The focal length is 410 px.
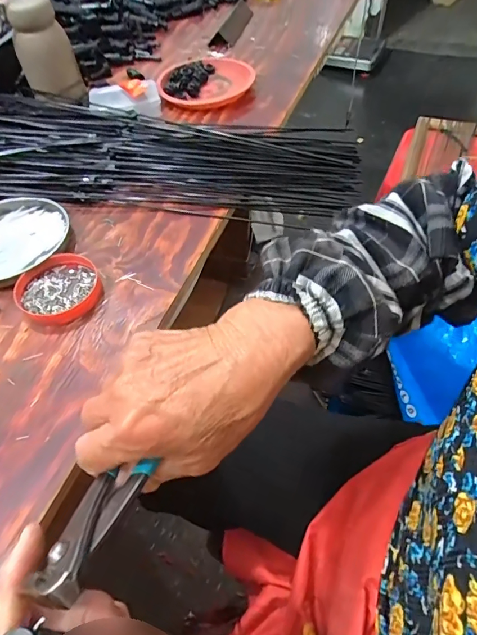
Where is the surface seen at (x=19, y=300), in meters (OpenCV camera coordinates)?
(-0.217, -0.017, 0.411)

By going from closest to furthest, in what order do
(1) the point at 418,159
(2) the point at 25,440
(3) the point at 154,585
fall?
1. (2) the point at 25,440
2. (3) the point at 154,585
3. (1) the point at 418,159

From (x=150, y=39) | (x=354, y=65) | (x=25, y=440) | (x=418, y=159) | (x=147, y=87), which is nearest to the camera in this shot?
(x=25, y=440)

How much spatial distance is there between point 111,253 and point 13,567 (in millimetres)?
329

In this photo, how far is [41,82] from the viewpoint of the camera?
606 millimetres

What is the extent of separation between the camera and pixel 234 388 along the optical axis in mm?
214

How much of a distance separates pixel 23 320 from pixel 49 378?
77 millimetres

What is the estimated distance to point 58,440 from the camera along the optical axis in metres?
0.32

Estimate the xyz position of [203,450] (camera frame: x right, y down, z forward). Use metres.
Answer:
(-0.018, 0.069, 0.215)

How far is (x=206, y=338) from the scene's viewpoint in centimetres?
23.3

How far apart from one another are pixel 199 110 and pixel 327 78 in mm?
1967

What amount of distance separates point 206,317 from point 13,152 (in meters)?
0.72

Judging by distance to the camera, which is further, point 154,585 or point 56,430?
point 154,585

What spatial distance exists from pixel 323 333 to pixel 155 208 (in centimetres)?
33.2

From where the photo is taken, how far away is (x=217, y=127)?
0.57 m

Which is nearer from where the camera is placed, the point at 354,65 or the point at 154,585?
the point at 154,585

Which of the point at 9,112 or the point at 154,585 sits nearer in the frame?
the point at 9,112

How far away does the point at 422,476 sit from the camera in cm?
28.4

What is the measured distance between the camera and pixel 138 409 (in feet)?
0.66

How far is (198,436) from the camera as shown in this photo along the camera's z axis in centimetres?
21.0

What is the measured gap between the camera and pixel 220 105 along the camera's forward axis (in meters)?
0.63

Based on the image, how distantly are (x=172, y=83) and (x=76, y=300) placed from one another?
0.43 m

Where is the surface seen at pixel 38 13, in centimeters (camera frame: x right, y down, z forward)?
(-26.1, -39.7, 54.1)
